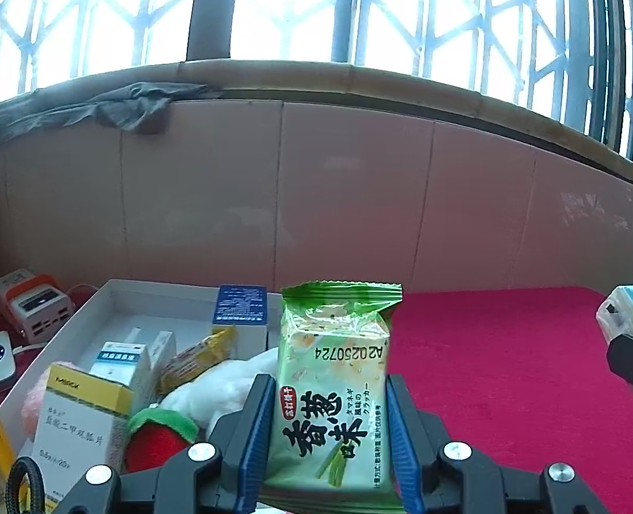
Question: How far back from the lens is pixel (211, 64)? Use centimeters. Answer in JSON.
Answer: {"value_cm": 38}

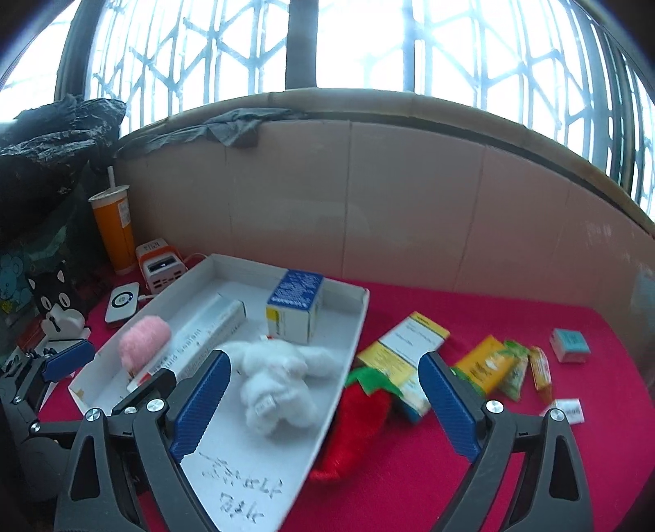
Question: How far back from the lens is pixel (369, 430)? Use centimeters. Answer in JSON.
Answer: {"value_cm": 17}

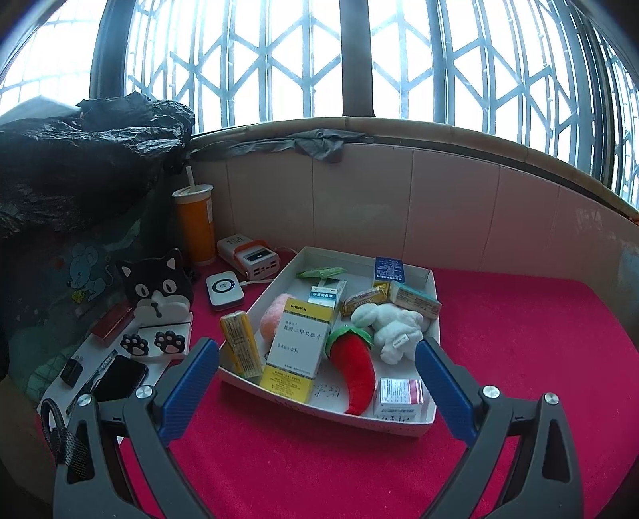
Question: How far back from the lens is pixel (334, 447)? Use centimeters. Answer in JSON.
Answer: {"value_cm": 20}

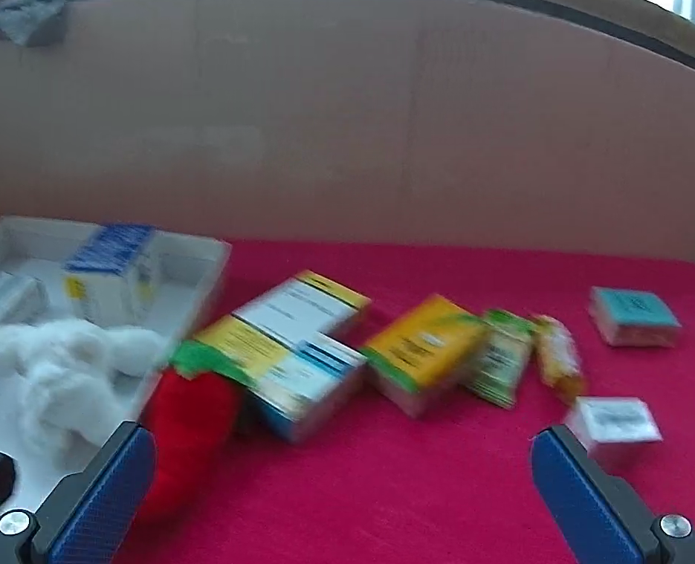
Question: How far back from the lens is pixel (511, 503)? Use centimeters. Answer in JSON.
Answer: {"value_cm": 22}

